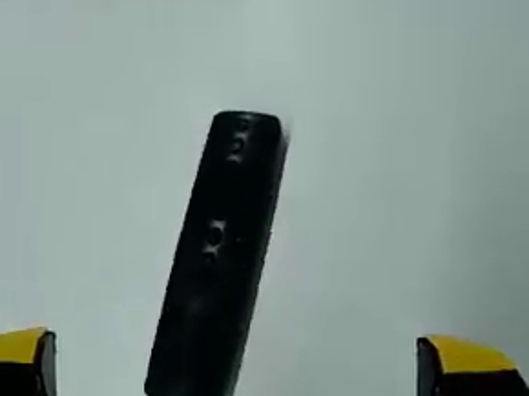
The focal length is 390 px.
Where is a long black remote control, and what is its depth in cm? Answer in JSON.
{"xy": [207, 314], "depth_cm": 16.2}
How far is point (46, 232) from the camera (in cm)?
20.9
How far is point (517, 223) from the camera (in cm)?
15.4
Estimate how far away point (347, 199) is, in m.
0.180
